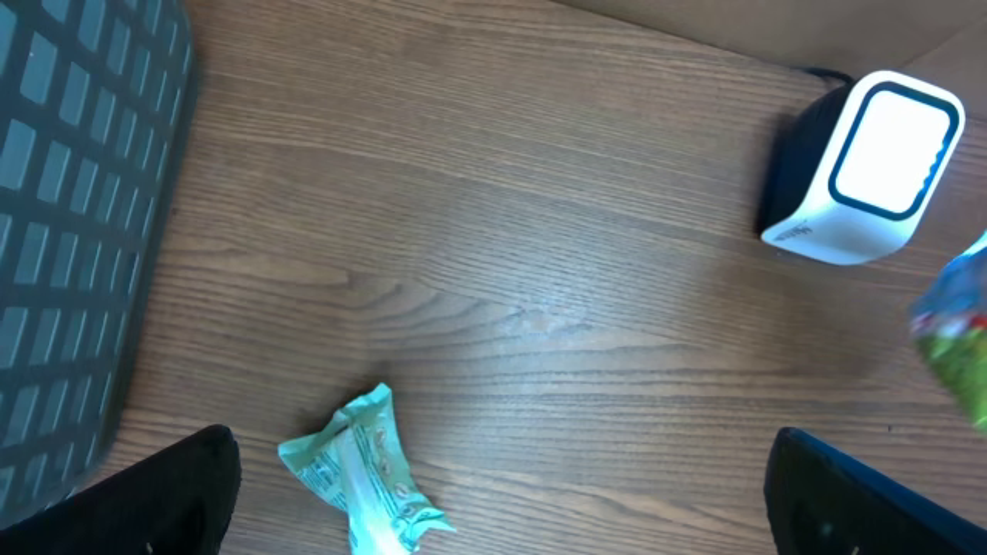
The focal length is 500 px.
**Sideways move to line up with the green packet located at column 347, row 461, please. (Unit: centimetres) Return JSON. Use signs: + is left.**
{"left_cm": 9.2}

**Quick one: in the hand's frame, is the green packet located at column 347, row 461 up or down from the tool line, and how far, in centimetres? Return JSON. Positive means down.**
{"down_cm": 16.8}

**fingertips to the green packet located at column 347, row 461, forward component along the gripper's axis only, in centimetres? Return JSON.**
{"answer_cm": 16.0}

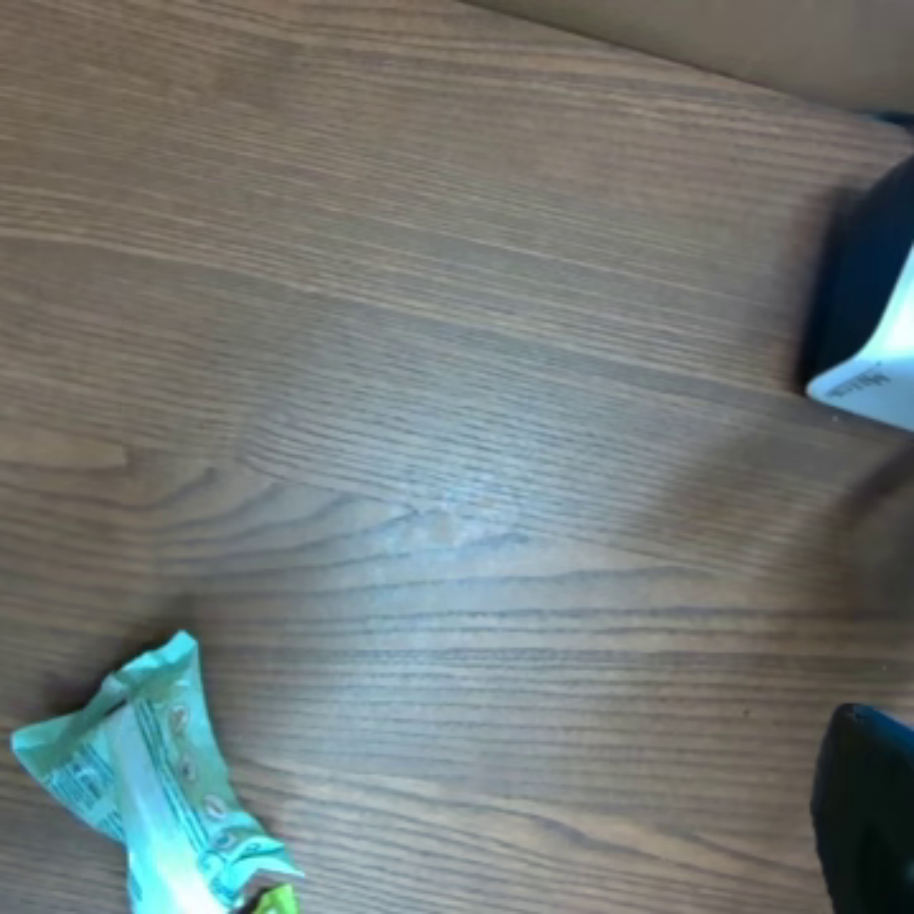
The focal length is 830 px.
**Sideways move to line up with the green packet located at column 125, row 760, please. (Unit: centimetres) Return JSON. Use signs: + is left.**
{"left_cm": 9.2}

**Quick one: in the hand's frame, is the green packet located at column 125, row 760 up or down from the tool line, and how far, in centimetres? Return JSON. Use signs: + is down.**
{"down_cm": 16.8}

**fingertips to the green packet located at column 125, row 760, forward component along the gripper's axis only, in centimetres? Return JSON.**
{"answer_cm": 16.0}

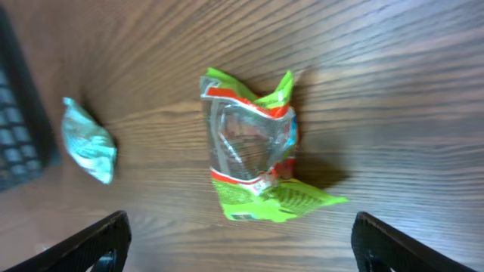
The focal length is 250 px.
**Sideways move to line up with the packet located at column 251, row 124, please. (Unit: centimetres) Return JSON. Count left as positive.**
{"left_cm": -0.8}

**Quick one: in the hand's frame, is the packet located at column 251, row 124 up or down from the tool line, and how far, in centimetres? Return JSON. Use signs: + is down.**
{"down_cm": -0.4}

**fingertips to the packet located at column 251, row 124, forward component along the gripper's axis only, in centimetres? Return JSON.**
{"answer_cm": 9.3}

